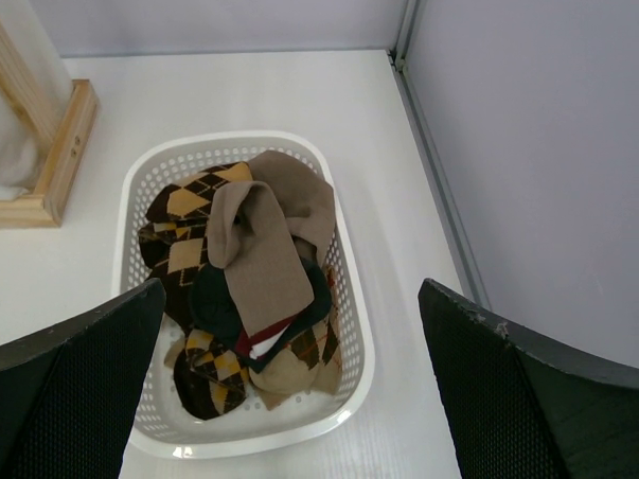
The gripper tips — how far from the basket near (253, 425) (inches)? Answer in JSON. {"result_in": 12.8}
